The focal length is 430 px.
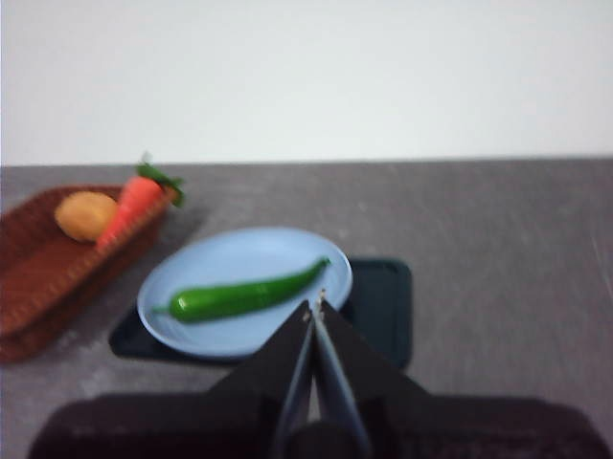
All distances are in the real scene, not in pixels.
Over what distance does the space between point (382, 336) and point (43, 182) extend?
2.359 ft

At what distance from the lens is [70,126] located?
2.668 ft

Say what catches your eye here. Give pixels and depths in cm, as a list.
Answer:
- plate (221, 263): 48.0 cm

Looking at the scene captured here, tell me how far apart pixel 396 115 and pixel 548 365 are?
47.7cm

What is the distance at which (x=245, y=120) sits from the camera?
0.75 m

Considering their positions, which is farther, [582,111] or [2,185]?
[2,185]

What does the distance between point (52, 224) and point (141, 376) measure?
306 mm

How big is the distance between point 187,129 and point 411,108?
39.4 centimetres

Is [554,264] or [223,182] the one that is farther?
[223,182]

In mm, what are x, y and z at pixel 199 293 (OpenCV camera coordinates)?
(-103, 59, 390)

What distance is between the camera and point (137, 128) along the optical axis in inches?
31.28

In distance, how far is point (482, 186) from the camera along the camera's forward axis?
622mm

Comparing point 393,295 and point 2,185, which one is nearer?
point 393,295

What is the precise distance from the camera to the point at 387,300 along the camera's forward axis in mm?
413

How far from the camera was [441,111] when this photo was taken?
69.2cm

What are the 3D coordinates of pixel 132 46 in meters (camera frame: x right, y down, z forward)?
(-0.302, -0.304, 0.723)

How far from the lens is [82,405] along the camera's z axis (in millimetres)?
57

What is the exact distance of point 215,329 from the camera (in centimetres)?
39.0
